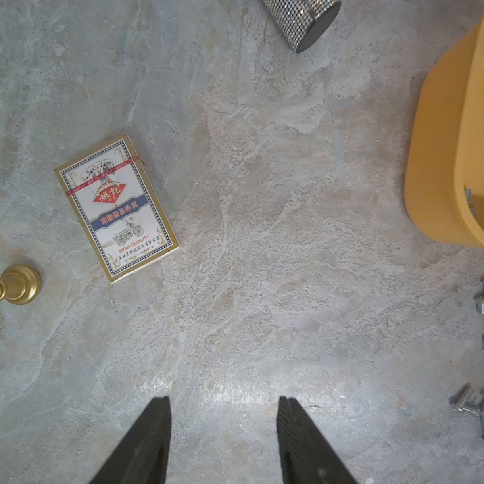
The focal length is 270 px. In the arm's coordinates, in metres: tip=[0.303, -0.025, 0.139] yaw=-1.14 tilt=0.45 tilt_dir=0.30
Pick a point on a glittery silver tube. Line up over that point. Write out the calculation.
Glittery silver tube: at (302, 17)
Going straight down, the gripper lands at: (219, 312)
Offset right in the image ≈ 0.057 m
Offset up in the image ≈ 0.195 m
Image right, in the arm's axes = (cos(yaw), sin(yaw)) = (cos(-1.14), sin(-1.14)) = (0.418, -0.909)
Image up, in the arm's axes = (-sin(yaw), cos(yaw)) = (0.909, 0.418)
Move = offset right × image right + offset up × image up = 0.057 × (0.418, -0.909) + 0.195 × (0.909, 0.418) = (0.201, 0.030) m
New position = tip + move = (0.303, -0.025) + (0.201, 0.030) = (0.504, 0.005) m
Distance to move = √(0.201² + 0.030²) = 0.203 m
Already lined up (within 0.02 m)? 0.203 ≥ 0.02, so no
